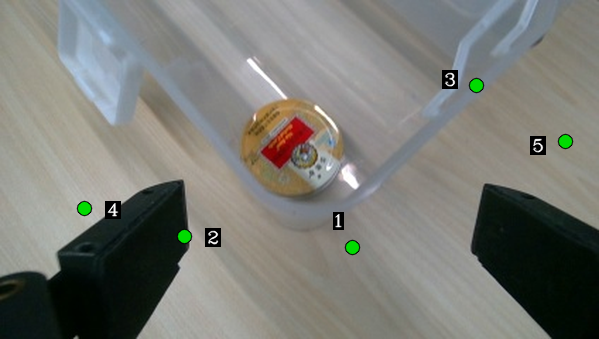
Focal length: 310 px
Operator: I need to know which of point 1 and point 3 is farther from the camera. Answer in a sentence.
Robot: Point 3 is further away.
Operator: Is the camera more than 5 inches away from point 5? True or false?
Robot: True
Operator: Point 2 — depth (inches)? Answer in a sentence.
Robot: It's 3.6 inches away.
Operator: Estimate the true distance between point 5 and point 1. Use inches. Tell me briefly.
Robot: About 7.7 inches, straight-line.
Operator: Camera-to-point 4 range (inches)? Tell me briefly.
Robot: About 8.5 inches from the camera.
